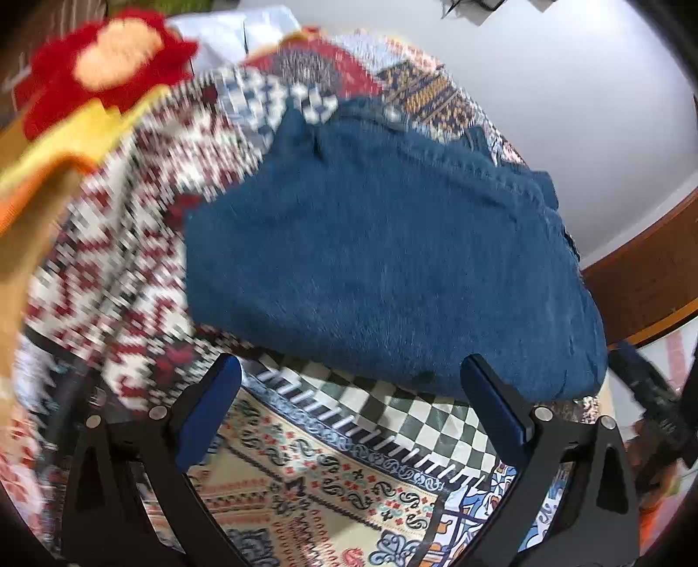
estimated depth of the point at (293,159): 17.2 centimetres
larger camera distance the point at (463,432) or the point at (528,244): the point at (528,244)
the point at (530,202) depth from viewpoint: 22.5 centimetres
deeper of the point at (456,218) and the point at (350,93): the point at (350,93)
distance from camera to the point at (536,178): 27.9 centimetres
